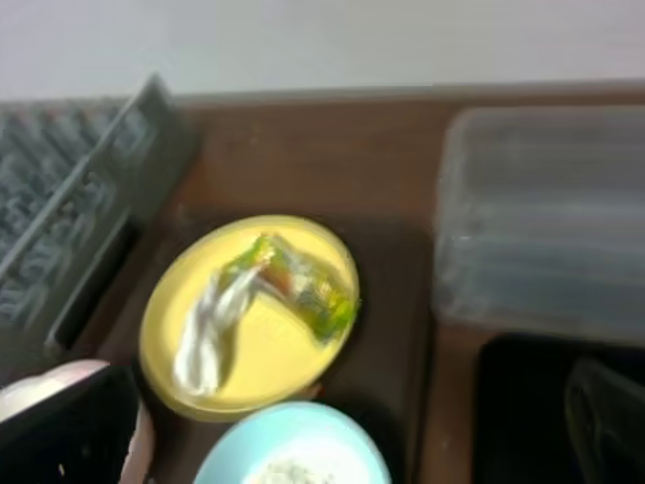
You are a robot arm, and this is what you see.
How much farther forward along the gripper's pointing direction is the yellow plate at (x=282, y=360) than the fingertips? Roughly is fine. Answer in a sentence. The along-axis distance from the fingertips to the yellow plate at (x=282, y=360) works out to 0.20 meters.
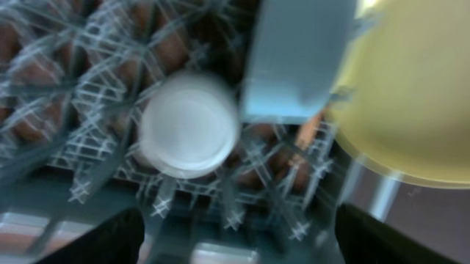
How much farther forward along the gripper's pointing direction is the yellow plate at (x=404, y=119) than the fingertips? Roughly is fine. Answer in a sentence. The along-axis distance from the fingertips to the yellow plate at (x=404, y=119) works out to 0.09 meters.
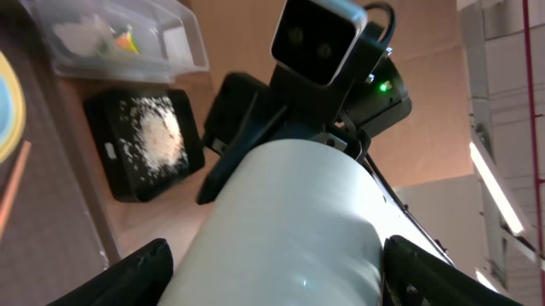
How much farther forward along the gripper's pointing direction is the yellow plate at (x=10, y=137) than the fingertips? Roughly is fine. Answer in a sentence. The along-axis distance from the fingertips to the yellow plate at (x=10, y=137) works out to 0.17 meters.
